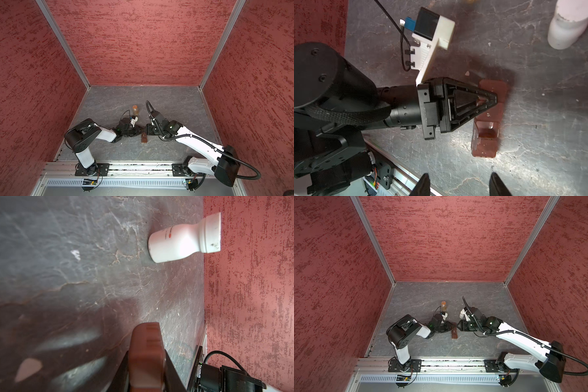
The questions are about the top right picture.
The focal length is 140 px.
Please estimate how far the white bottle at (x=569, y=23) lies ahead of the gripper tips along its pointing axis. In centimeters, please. approximately 8.1 cm
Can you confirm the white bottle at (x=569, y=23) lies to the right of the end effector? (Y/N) Y
